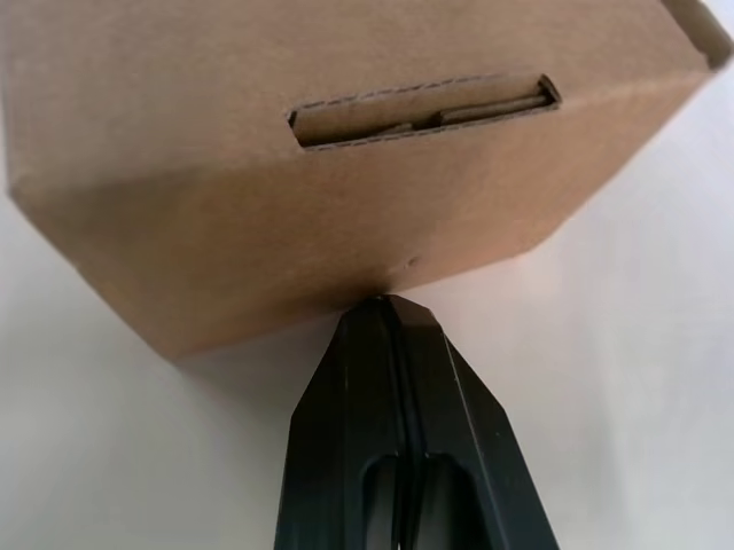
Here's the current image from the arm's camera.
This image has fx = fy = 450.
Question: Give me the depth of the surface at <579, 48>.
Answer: Roughly 6.3 centimeters

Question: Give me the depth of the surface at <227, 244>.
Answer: Roughly 5.9 centimeters

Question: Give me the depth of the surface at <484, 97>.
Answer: Roughly 5.9 centimeters

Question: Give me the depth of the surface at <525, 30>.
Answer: Roughly 6.3 centimeters

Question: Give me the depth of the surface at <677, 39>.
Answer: Roughly 6.7 centimeters

